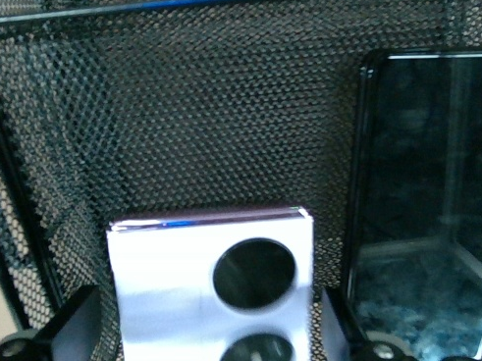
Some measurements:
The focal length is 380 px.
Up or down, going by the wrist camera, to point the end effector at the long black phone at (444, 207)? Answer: Up
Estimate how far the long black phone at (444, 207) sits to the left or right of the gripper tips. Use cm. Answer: 9.2 centimetres to the right
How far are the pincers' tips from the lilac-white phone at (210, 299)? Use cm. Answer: Approx. 0.9 centimetres
